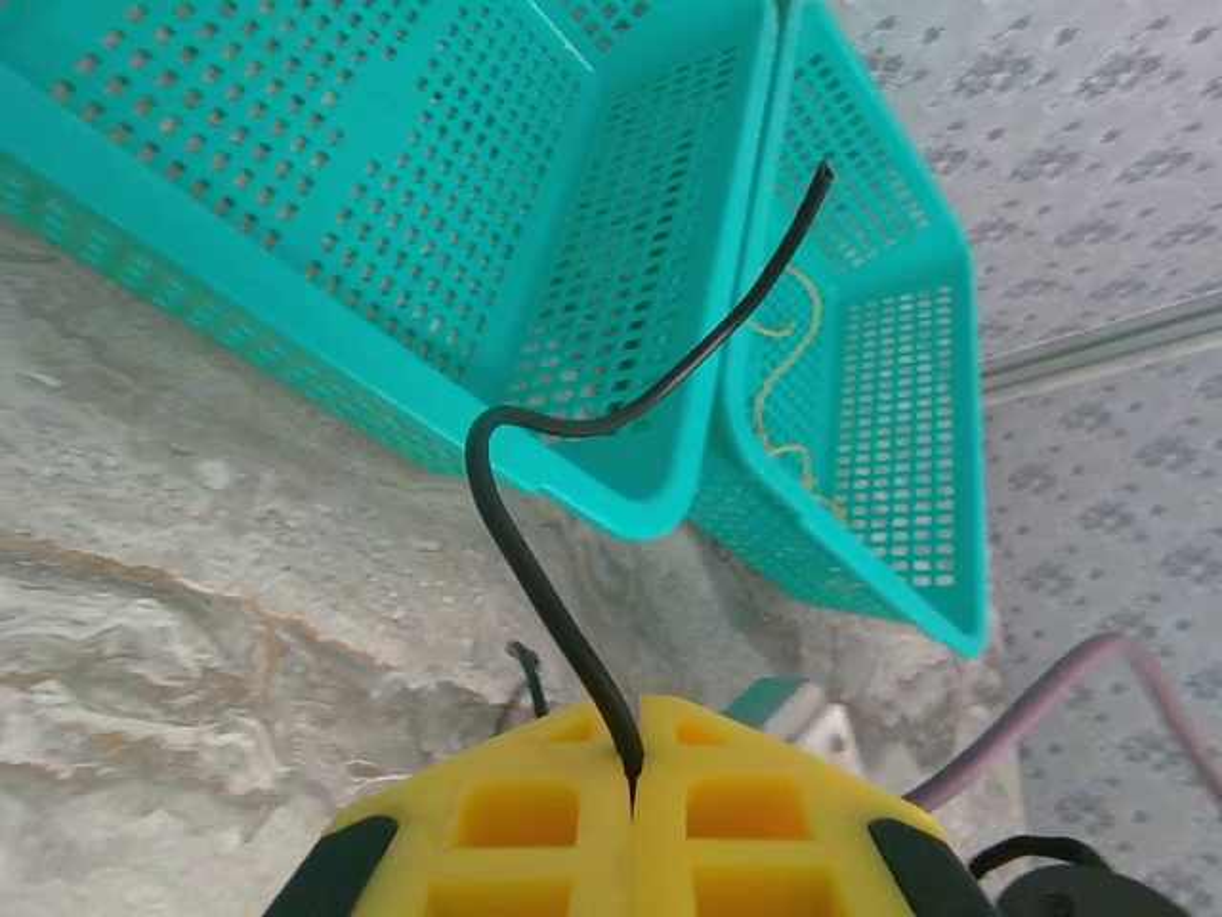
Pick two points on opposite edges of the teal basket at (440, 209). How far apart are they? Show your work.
True span ≈ 24.3 cm
Opposite edges: (44, 235), (741, 235)
Span in pixels = 741 - 44 = 697 px
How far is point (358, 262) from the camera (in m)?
0.30
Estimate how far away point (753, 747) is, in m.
0.08
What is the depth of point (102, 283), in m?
0.23
